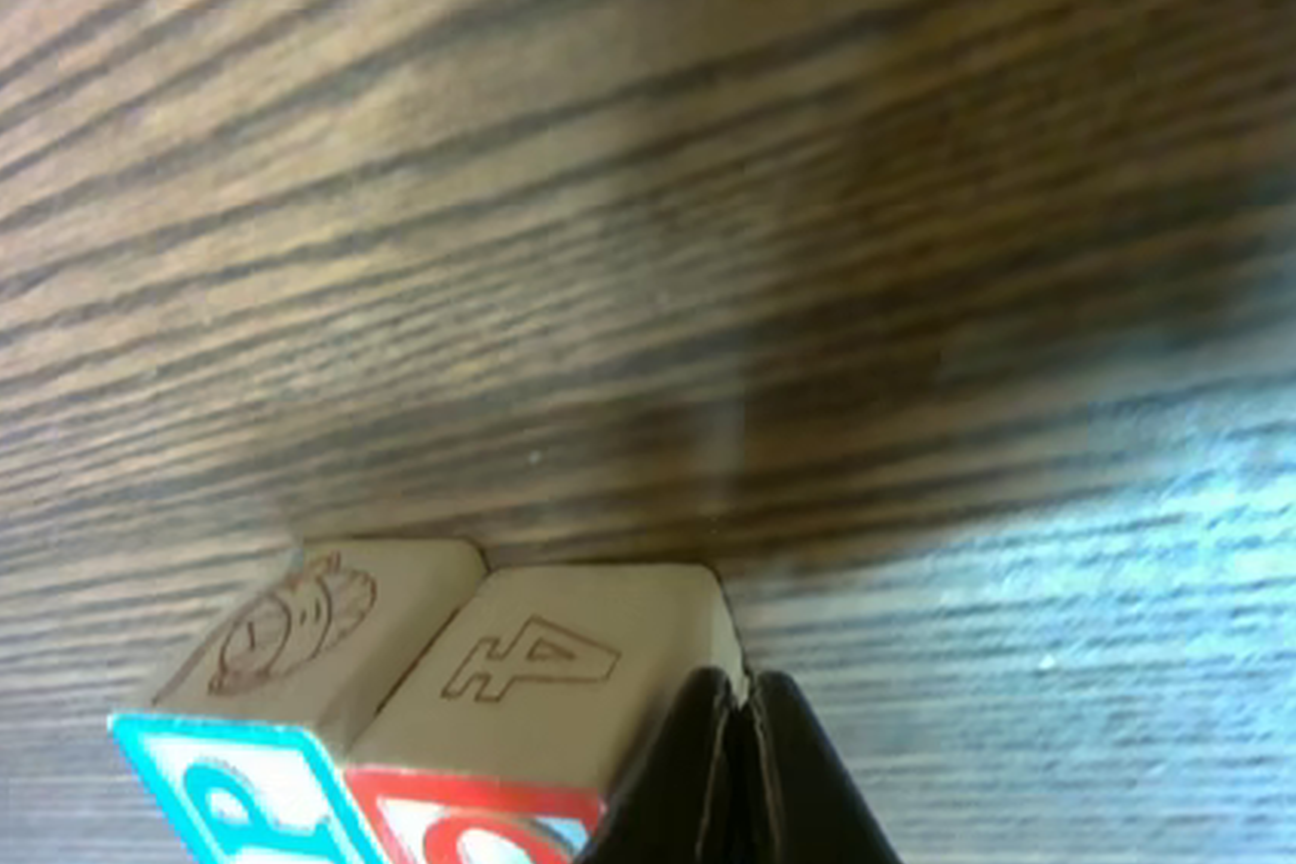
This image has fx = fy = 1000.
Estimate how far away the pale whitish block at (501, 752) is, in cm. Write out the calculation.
Physical size ≈ 4.0 cm
Opposite edges: (395, 862), (681, 567)
Size in pixels = √((681 − 395)² + (862 − 567)²) = 411 px
Distance from the camera = focal length × physical size / size in pixels = 1000 × 4.0 / 411 = 9.7 cm
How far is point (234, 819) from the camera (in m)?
0.103
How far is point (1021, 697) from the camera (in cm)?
10.4
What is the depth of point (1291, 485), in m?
0.085
